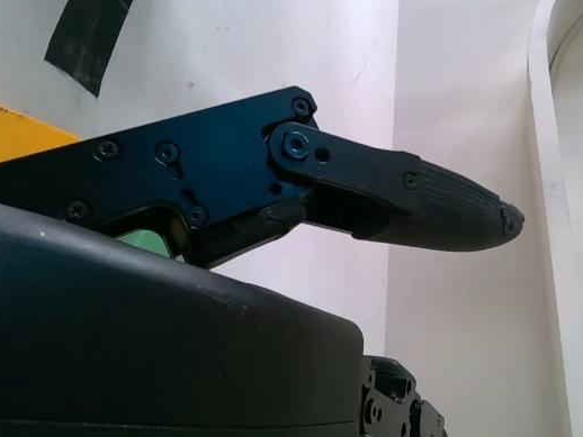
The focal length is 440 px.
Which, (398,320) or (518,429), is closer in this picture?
(518,429)

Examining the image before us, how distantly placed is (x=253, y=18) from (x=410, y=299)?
1.599 feet

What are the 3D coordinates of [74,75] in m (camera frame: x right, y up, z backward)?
(-0.100, 0.066, -0.213)

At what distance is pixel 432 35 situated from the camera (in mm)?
856

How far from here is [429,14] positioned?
34.43 inches

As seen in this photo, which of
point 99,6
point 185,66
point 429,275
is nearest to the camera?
point 99,6

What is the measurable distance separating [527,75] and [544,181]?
0.23m

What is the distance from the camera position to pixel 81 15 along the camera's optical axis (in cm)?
21.8

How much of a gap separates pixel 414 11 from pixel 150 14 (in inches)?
30.68

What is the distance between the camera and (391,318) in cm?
69.6

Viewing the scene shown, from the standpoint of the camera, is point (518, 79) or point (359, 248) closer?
point (359, 248)

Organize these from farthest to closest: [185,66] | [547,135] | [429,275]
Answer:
[429,275]
[547,135]
[185,66]

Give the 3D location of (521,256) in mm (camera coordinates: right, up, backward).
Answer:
(340, -57, -628)

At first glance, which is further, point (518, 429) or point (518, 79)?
point (518, 79)

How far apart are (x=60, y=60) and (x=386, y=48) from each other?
0.71 m

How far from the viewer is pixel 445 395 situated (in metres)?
0.62

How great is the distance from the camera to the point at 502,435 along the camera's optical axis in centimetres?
57.5

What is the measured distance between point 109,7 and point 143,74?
0.118ft

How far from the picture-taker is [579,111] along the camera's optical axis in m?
0.68

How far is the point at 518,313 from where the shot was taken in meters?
0.61

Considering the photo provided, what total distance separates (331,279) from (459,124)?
44.1 centimetres

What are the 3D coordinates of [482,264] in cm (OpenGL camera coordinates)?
(29.0, -7.0, -65.2)

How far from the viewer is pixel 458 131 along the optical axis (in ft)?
2.52
